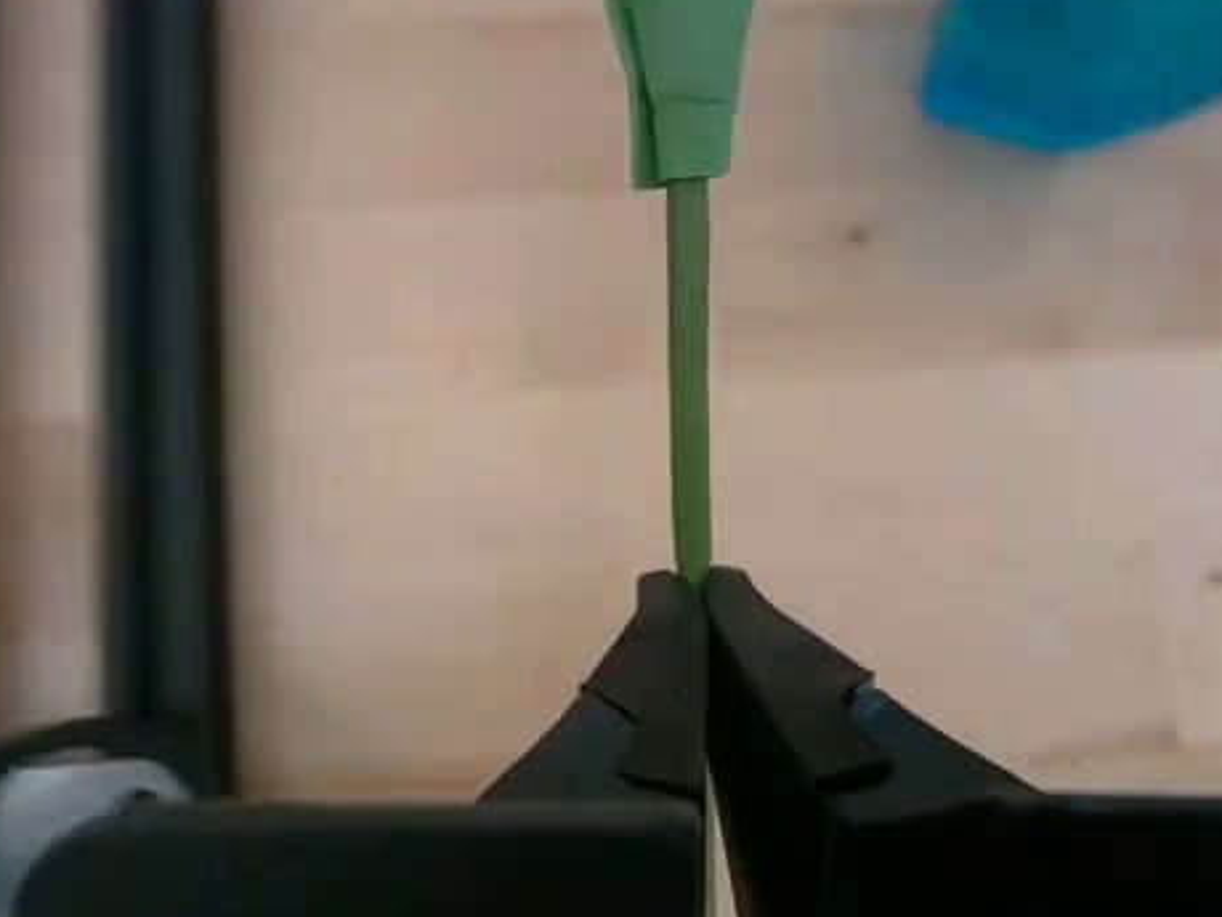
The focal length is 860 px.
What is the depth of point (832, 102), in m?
0.21
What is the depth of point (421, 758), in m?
0.19
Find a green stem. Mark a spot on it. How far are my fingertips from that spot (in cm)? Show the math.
Where the fingertips would meet: pixel (689, 626), depth ≈ 11.0 cm
Green stem: pixel (689, 190), depth ≈ 8.6 cm
Forward = object depth - fingertip depth = 8.6 - 11.0 = -2.4 cm
Right of the fingertips ≈ -0.2 cm
Down from the fingertips ≈ -4.7 cm
Straight-line distance = √(forward² + right² + down²) = √((-2.4)² + (-0.2)² + (-4.7)²) = 5.3 cm
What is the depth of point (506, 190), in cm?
20.1
